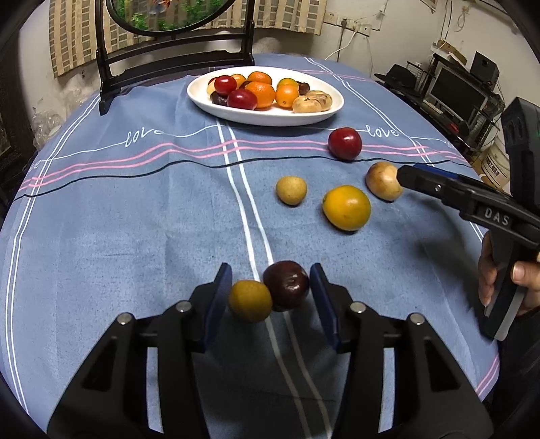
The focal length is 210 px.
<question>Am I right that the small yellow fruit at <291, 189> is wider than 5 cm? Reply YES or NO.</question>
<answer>NO.</answer>
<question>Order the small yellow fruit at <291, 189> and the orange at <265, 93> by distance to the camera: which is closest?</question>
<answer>Comparing the small yellow fruit at <291, 189> and the orange at <265, 93>, the smaller distance from the camera belongs to the small yellow fruit.</answer>
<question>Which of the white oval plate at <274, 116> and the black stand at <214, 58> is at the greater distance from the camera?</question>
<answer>Between the white oval plate at <274, 116> and the black stand at <214, 58>, the greater distance from the camera belongs to the black stand.</answer>
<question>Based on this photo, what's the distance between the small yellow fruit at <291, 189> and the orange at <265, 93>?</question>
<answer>A string stretched from the small yellow fruit at <291, 189> to the orange at <265, 93> would measure 0.171 m.</answer>
